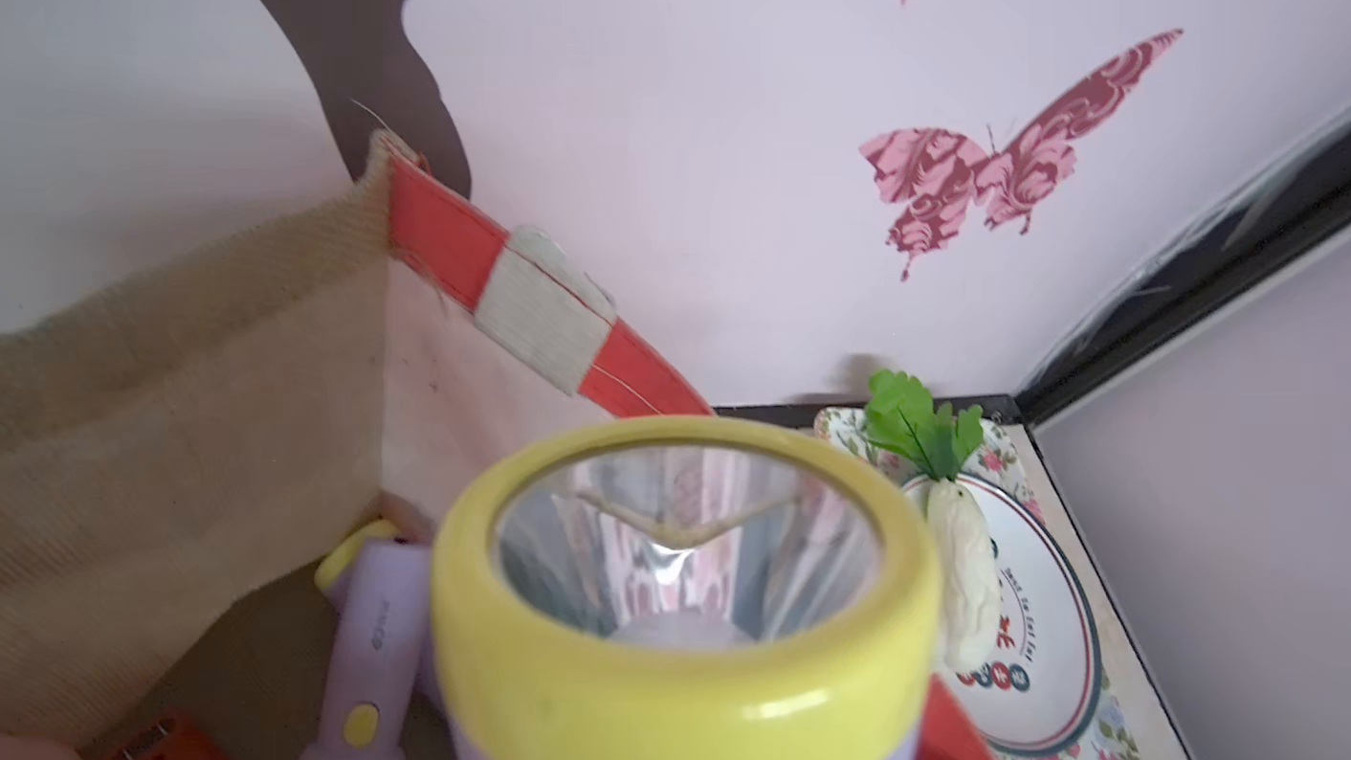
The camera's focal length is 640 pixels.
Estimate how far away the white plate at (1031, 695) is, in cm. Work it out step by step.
Physical span: about 17.7 cm
Edge pixels: (1011, 753), (1036, 520)
Apparent span = sqrt((1036 - 1011)^2 + (753 - 520)^2) = 234 px
Distance = focal length * physical span / apparent span = 640 * 17.7 / 234 = 48.4 cm
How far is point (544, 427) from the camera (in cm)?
21.9
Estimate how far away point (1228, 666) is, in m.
0.562
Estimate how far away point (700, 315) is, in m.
0.449
